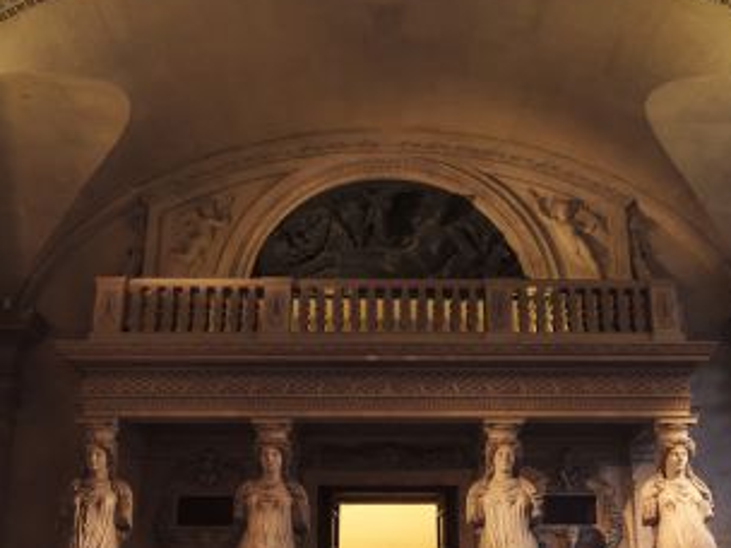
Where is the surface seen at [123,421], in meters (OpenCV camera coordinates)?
(-2.47, 1.55, 8.45)

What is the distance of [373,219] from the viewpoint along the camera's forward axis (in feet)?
34.1

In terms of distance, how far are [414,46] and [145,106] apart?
2.93 m

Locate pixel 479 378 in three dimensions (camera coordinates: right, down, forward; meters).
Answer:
(1.14, 1.06, 8.06)

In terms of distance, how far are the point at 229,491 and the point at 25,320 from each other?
9.83 feet

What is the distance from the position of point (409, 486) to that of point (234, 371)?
2.44 m

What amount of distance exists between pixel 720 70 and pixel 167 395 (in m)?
6.15

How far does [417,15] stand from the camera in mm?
8495

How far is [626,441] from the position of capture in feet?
29.1

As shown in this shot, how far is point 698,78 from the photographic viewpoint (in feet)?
27.2

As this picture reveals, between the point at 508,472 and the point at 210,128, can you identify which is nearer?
the point at 508,472

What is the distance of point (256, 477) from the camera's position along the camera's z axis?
29.3 feet

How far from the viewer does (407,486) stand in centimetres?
901

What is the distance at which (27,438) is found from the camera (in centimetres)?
930

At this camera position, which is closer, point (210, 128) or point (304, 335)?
point (304, 335)

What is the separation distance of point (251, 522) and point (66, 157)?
15.5ft

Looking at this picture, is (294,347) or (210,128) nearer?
(294,347)

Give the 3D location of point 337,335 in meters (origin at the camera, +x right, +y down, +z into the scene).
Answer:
(-0.26, 0.64, 8.13)

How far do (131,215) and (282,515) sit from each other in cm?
454

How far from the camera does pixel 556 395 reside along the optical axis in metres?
7.98

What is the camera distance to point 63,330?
389 inches
